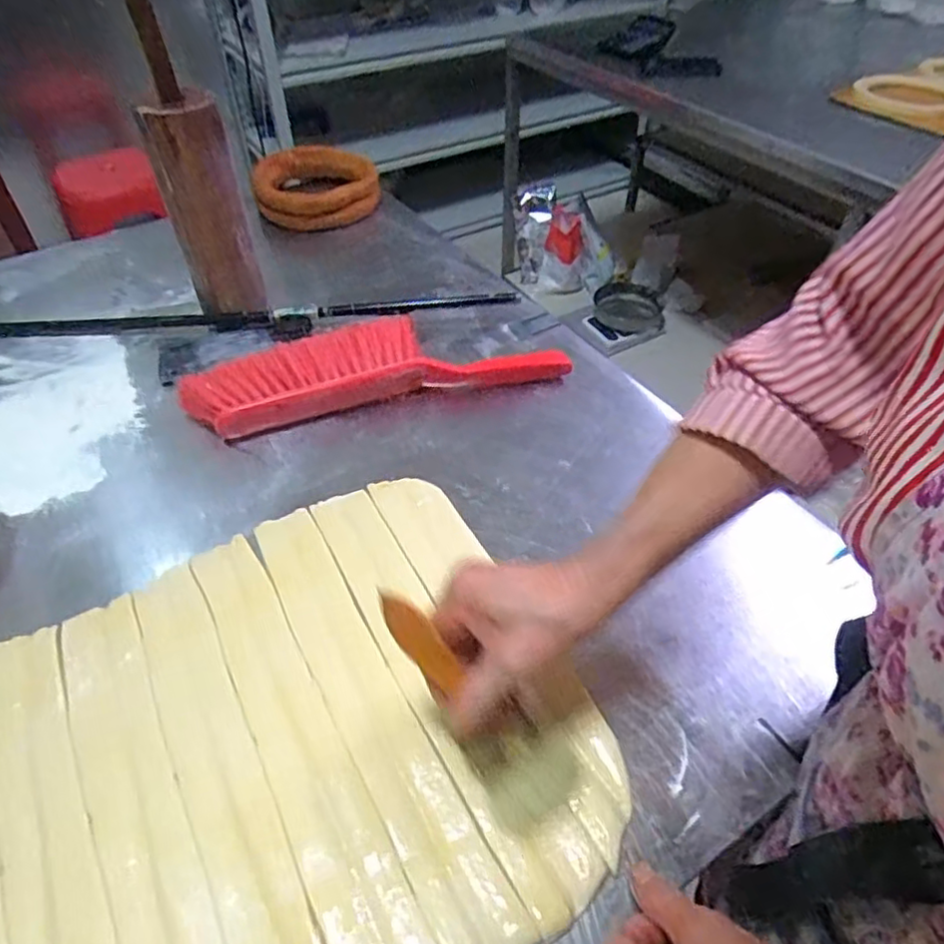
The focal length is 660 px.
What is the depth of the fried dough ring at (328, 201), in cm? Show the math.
Edges: (252, 190), (381, 190)
True size across the line of sight ≈ 19.2 cm
Size in pixels = 381 - 252 = 129 px
Depth = focal length * true size / size in pixels = 660 * 19.2 / 129 = 98.2 cm
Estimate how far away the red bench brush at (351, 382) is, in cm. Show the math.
Edges: (195, 421), (558, 352)
True size across the line of sight ≈ 38.5 cm
Size in pixels = sqrt((558 - 195)^2 + (421 - 352)^2) = 369 px
Depth = focal length * true size / size in pixels = 660 * 38.5 / 369 = 68.9 cm
